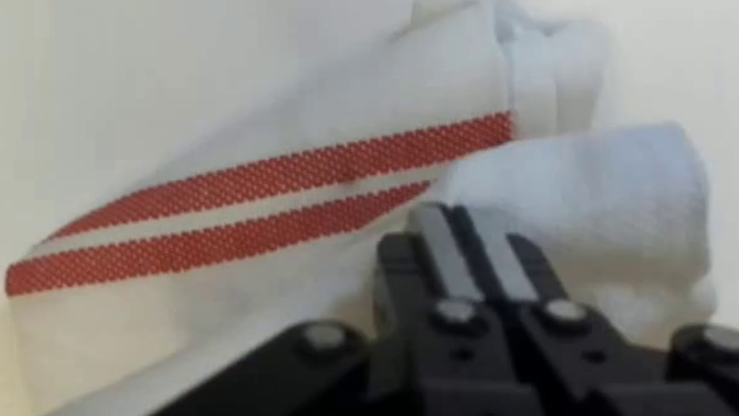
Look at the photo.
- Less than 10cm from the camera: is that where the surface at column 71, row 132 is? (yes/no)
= no
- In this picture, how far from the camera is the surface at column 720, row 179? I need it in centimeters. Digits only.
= 28.4
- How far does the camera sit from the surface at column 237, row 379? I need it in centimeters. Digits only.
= 11.2
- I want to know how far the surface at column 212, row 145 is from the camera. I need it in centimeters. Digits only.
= 25.1
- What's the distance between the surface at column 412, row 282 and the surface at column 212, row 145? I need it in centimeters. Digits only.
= 11.3
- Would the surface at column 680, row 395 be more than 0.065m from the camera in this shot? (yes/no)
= yes
